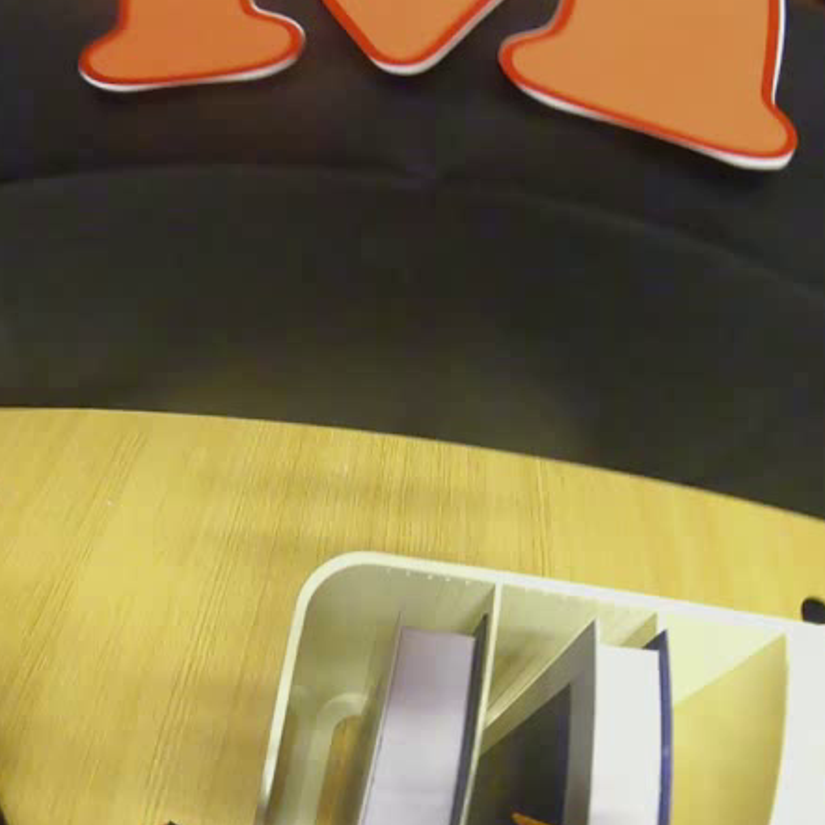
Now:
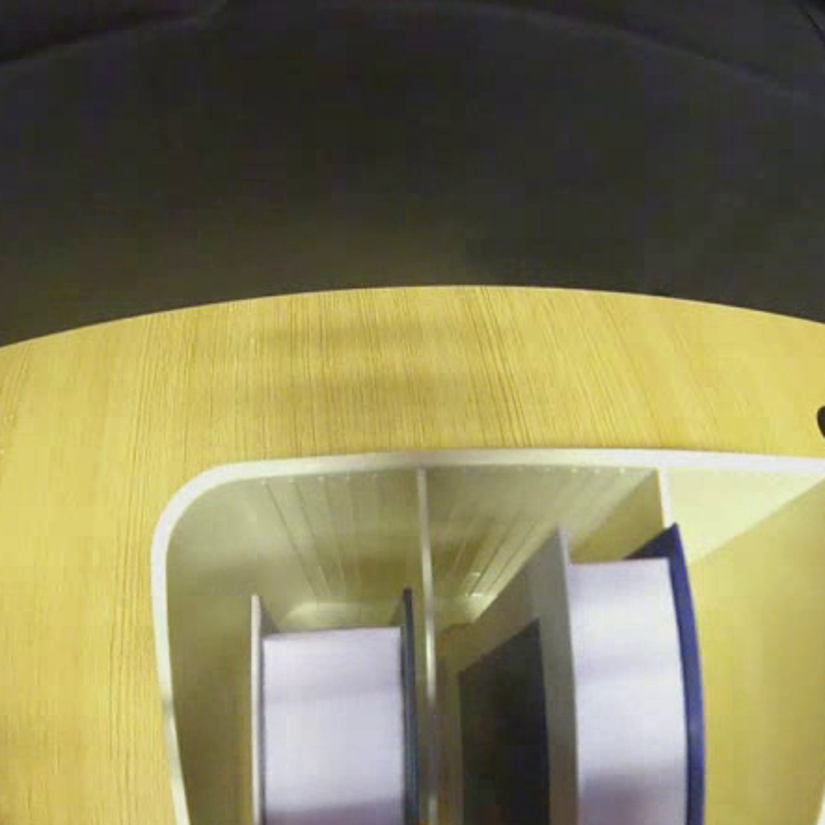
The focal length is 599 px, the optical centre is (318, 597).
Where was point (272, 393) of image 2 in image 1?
[355, 515]
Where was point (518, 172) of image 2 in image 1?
[600, 369]
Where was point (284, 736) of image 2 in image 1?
[384, 728]
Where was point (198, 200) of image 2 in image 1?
[350, 339]
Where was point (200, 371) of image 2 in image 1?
[300, 480]
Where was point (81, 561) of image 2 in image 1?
[161, 612]
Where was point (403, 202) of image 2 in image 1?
[505, 377]
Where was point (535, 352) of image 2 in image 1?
[574, 519]
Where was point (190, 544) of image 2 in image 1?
[317, 602]
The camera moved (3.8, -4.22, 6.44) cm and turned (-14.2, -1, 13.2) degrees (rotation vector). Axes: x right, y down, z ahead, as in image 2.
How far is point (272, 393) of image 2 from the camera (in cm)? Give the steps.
In image 1: (355, 515)
Lens distortion: too large to triangulate
Depth by eye ~ 38.8 cm
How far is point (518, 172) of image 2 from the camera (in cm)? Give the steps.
In image 1: (600, 369)
Lens distortion: too large to triangulate
Depth by eye ~ 22.6 cm
